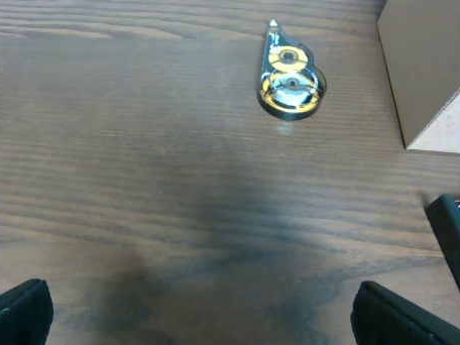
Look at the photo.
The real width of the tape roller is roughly 1.8 inches.
